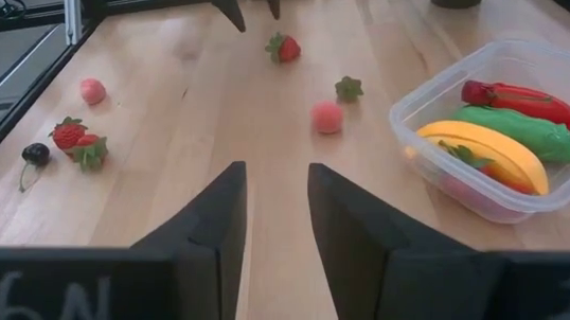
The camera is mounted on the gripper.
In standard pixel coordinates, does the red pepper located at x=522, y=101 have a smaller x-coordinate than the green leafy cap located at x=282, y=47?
no
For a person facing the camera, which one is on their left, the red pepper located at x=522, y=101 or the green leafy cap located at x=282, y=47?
the red pepper
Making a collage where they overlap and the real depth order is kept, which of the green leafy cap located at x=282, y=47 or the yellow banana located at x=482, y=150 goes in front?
the yellow banana
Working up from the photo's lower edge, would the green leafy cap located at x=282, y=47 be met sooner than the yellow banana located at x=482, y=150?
no
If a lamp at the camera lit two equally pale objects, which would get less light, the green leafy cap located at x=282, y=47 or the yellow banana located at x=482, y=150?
the green leafy cap
